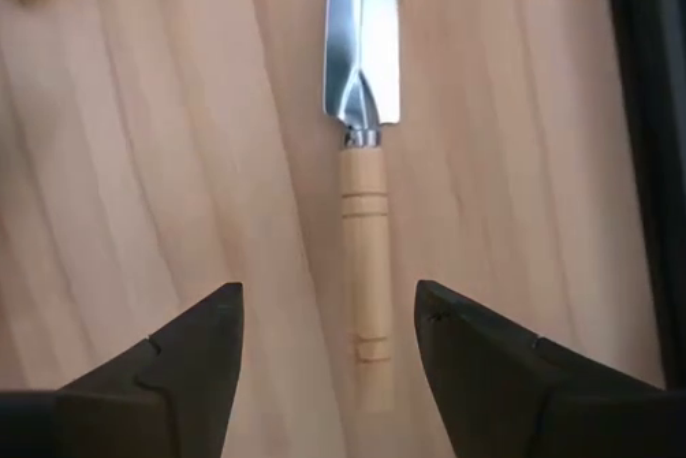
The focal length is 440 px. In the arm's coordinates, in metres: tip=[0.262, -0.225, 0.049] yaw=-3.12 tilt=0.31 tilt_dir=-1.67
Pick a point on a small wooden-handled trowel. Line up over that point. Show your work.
Small wooden-handled trowel: pixel (361, 181)
Going straight down, the gripper lands at: (311, 265)
Error right in the image: about 0.016 m
Error up in the image: about 0.031 m
Image right, in the arm's axes = (cos(yaw), sin(yaw)) = (cos(-3.12), sin(-3.12)) = (-1.000, -0.022)
Image up, in the arm's axes = (-sin(yaw), cos(yaw)) = (0.022, -1.000)
Move = error right * image right + error up * image up = 0.016 * (-1.000, -0.022) + 0.031 * (0.022, -1.000) = (-0.015, -0.031) m
Goal = tip + move = (0.262, -0.225) + (-0.015, -0.031) = (0.247, -0.256) m
Distance to move = sqrt((-0.015)^2 + (-0.031)^2) = 0.034 m
Lined up before moving (within 0.02 m)? 0.034 >= 0.02, so no
